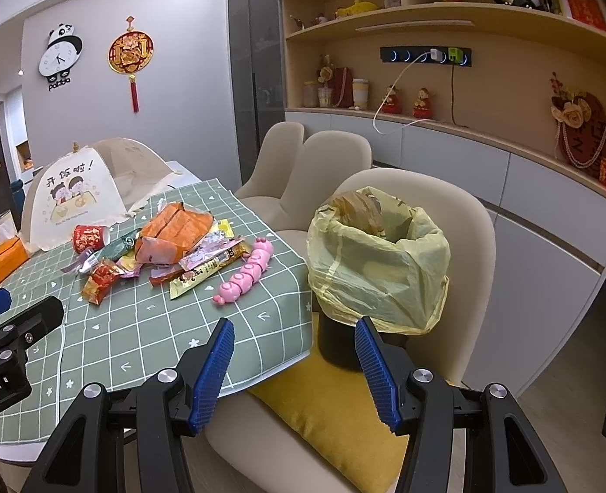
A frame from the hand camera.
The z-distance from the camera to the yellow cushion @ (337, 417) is 42 centimeters.
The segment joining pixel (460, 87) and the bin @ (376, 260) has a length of 101 centimeters.
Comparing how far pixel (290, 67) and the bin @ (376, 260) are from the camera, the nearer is the bin @ (376, 260).
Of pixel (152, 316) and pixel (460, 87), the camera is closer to pixel (152, 316).
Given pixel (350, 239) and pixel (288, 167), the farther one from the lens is pixel (288, 167).
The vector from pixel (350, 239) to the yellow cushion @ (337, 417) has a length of 32 centimeters.
